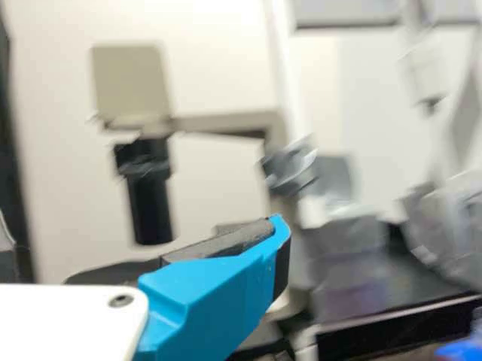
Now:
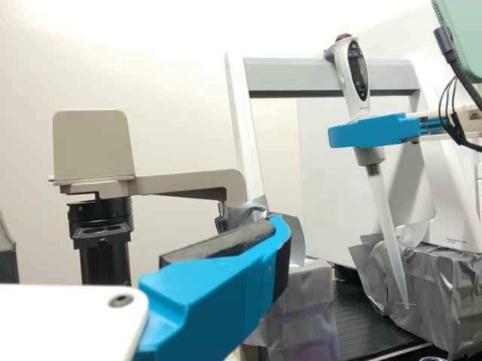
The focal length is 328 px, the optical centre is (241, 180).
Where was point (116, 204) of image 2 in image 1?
[157, 145]
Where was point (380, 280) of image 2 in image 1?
[428, 233]
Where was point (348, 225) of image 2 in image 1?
[392, 178]
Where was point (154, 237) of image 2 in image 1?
[189, 194]
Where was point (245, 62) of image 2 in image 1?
out of view
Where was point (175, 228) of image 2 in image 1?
[209, 185]
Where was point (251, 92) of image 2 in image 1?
[294, 24]
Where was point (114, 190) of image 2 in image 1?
[155, 128]
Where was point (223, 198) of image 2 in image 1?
[265, 139]
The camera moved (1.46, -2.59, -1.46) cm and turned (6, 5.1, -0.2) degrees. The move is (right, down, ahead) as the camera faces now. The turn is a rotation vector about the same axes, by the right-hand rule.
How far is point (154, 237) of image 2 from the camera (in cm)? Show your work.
In image 1: (189, 194)
Lens distortion: small
Corrected for the turn = (189, 194) rotated by (-6, -5.1, 0.2) degrees = (158, 229)
Parallax in y = 229 - 237 = -8 px, too small to triangulate
Depth ≈ 100.5 cm
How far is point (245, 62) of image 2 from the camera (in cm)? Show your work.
In image 1: out of view, so can't triangulate
Depth ≈ 41.1 cm
